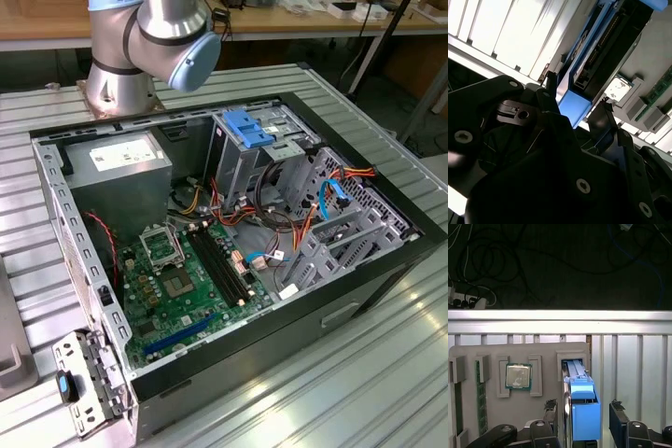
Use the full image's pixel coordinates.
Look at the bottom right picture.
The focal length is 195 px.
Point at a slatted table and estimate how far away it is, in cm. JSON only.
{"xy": [656, 374], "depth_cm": 29.9}
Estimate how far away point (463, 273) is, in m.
1.079
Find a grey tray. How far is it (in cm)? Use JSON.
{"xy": [543, 352], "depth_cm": 28.4}
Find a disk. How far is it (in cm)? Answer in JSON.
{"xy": [581, 401], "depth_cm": 14.4}
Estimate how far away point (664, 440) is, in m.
0.099
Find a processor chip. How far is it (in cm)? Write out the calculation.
Pixel: (518, 376)
Edge pixels: (506, 375), (531, 376)
Span in pixels = √((531 − 506)² + (376 − 375)²) = 25 px
Actual span ≈ 3.5 cm
Depth = focal length × actual span / span in pixels = 195 × 3.5 / 25 = 27.3 cm
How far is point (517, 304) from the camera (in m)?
1.088
